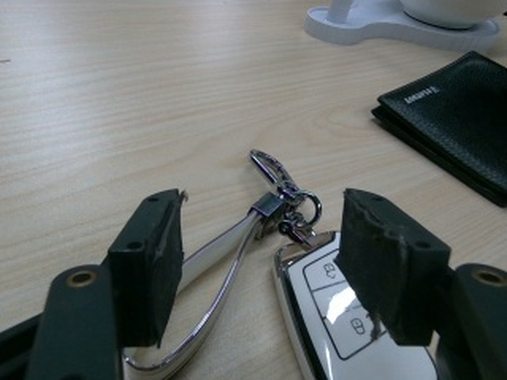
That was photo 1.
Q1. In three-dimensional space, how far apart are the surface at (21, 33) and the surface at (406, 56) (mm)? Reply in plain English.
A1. Roughly 341 millimeters in a straight line.

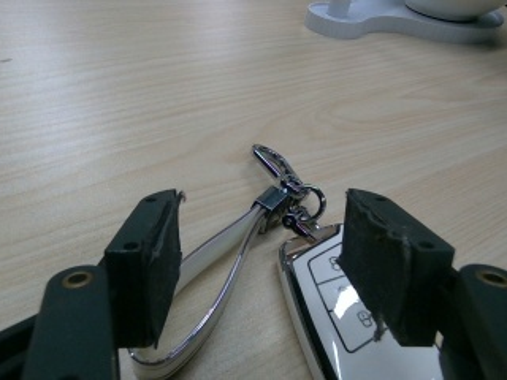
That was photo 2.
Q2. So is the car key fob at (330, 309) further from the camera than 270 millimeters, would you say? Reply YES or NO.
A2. NO.

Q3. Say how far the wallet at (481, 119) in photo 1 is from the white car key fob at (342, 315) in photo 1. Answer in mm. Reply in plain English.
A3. approx 194 millimeters

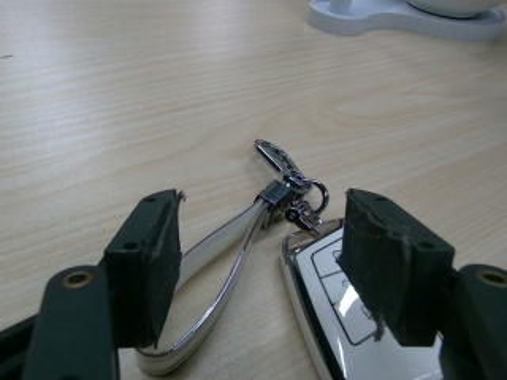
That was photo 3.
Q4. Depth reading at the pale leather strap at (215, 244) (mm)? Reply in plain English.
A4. The camera is 133 millimeters from the pale leather strap at (215, 244).

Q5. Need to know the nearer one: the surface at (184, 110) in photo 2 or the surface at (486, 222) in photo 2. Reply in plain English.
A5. The surface at (486, 222) in photo 2 is closer.

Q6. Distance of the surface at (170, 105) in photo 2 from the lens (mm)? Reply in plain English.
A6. Looks like 215 millimeters.

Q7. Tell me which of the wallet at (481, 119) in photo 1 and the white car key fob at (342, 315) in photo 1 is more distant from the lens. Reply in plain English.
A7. The wallet is the more distant one.

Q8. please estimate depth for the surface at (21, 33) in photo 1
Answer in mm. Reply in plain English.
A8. I'd estimate 256 millimeters.

